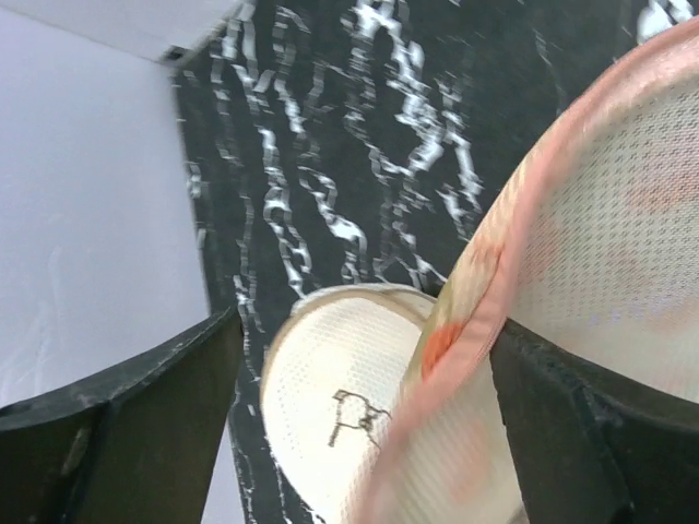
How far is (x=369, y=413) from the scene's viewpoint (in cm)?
29.8

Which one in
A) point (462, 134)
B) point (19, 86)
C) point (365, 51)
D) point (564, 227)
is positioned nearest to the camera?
point (564, 227)

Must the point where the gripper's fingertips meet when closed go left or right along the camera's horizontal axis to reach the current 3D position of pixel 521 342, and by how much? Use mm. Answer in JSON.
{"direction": "right", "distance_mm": 40}

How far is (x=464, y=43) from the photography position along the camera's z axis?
287 millimetres

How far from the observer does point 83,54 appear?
1.522ft

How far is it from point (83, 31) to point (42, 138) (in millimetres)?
125

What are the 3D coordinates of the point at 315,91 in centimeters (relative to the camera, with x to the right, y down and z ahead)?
(-2.6, -13.2, 36.6)

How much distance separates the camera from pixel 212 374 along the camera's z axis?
0.129 metres

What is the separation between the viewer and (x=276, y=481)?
384mm

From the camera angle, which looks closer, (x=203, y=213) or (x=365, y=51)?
(x=365, y=51)

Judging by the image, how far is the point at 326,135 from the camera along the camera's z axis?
0.358 metres

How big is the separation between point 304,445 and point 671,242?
249mm

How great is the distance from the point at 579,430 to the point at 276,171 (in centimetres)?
33.9

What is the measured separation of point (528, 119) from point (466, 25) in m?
0.075

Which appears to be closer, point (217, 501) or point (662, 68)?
point (662, 68)

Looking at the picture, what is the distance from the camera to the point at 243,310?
1.362 ft

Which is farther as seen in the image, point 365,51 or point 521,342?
point 365,51

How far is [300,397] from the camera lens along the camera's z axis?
0.323 metres

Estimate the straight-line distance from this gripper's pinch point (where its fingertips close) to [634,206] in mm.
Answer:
99

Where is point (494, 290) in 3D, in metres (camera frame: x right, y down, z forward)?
(0.040, 0.008, 0.129)

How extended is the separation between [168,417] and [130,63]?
50.0 cm

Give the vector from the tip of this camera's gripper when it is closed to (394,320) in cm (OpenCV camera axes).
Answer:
(2.2, 1.4, 12.5)

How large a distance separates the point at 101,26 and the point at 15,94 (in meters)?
0.110

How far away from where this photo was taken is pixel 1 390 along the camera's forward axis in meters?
0.344

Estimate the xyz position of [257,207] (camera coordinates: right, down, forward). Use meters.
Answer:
(-0.078, -0.046, 0.405)

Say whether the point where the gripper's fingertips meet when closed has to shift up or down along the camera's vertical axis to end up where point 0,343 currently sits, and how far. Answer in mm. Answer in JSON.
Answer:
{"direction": "down", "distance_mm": 39}

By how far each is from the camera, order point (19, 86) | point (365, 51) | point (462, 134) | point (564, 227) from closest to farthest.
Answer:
1. point (564, 227)
2. point (462, 134)
3. point (365, 51)
4. point (19, 86)
